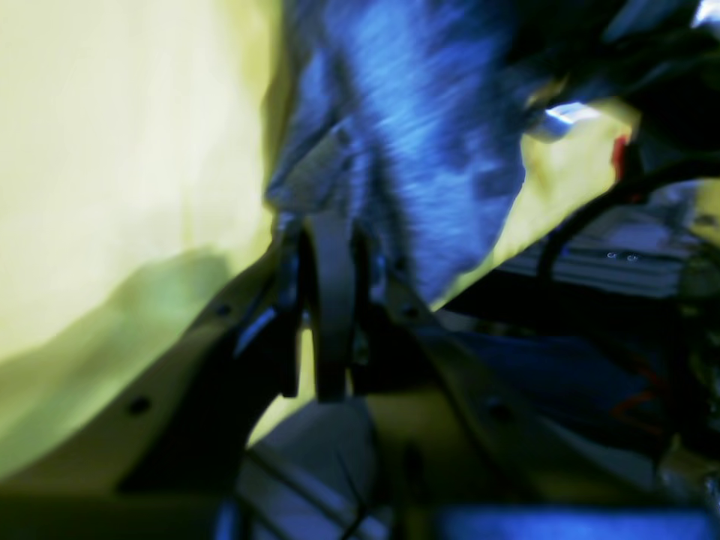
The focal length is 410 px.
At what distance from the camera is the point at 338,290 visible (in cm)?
9.4

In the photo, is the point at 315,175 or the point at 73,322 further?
the point at 315,175

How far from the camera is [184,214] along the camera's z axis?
0.458 feet

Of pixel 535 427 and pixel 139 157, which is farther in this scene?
pixel 139 157

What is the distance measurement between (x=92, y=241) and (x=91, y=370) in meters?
0.042

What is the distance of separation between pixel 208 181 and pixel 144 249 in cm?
3.3

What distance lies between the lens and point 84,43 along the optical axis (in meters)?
0.106

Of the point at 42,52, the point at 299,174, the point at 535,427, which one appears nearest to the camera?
the point at 535,427

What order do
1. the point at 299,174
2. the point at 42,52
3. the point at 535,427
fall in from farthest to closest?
1. the point at 299,174
2. the point at 42,52
3. the point at 535,427

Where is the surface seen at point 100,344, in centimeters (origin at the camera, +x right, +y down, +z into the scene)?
(-8.5, 2.5, 12.7)

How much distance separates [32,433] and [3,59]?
106 mm

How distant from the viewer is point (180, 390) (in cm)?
6.2

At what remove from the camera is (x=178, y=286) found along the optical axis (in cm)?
14.4

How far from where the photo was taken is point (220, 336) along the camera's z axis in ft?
0.250

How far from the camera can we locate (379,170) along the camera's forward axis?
18.5cm

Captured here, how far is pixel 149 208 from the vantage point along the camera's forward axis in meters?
0.130

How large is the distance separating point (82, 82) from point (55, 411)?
0.326 feet

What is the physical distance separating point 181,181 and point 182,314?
4.9cm

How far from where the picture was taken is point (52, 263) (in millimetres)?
113

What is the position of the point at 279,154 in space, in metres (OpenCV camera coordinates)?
(-0.032, -0.046, 0.160)

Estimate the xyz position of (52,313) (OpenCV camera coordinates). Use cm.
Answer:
(-9.3, 1.3, 11.5)

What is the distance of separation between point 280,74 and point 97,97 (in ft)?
0.223

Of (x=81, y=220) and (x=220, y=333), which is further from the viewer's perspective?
(x=81, y=220)
